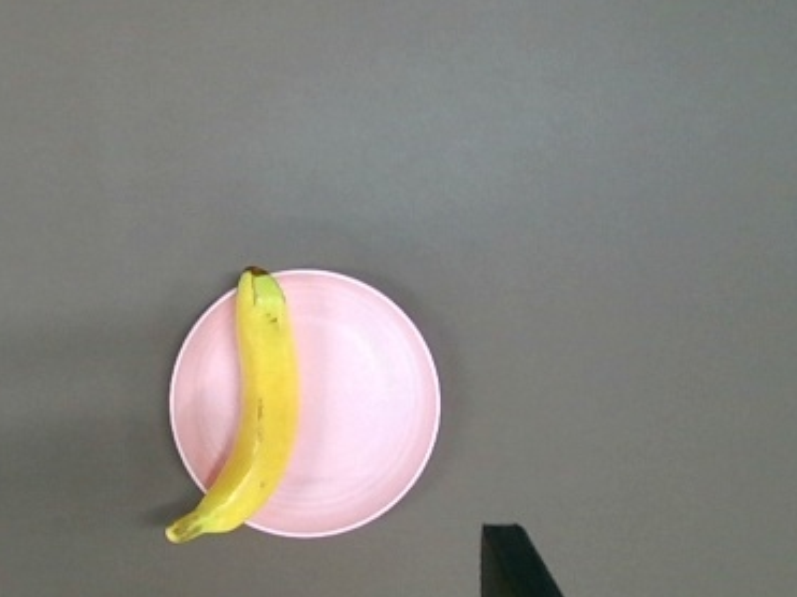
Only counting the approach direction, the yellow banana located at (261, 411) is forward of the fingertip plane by 41.6 centimetres.
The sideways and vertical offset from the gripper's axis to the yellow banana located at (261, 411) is 0.7 centimetres left and 11.1 centimetres down.
